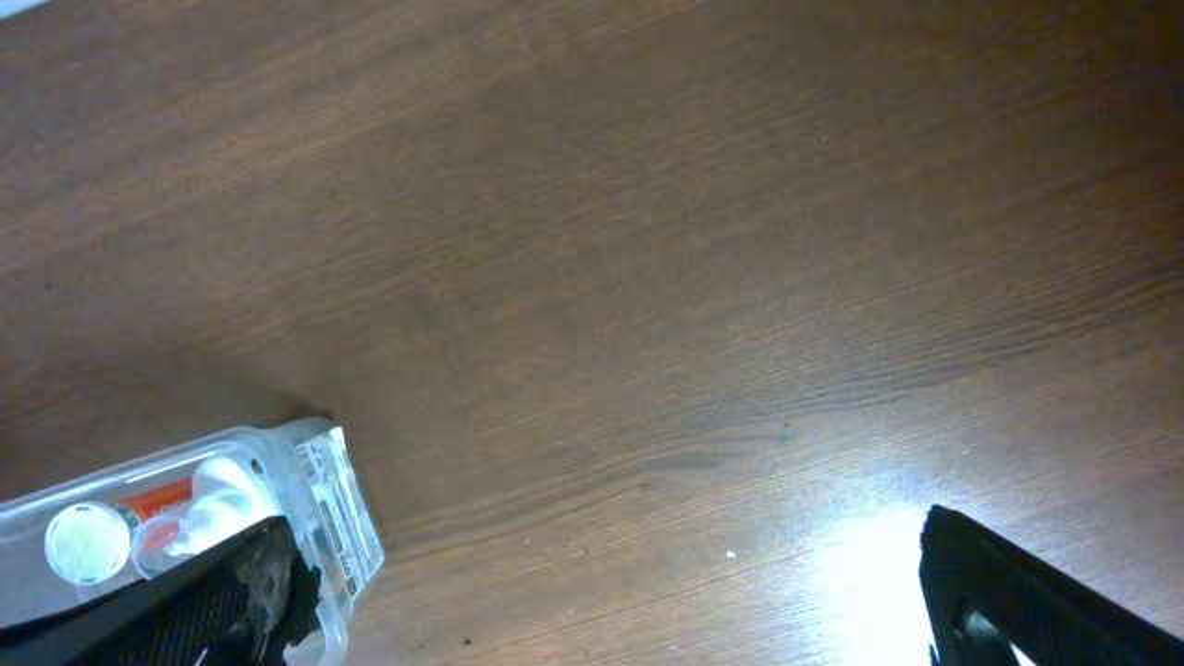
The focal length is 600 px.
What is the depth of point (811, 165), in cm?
37.3
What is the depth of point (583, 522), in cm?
38.9
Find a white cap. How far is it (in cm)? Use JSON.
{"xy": [87, 535], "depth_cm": 25.0}
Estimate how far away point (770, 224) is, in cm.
37.6
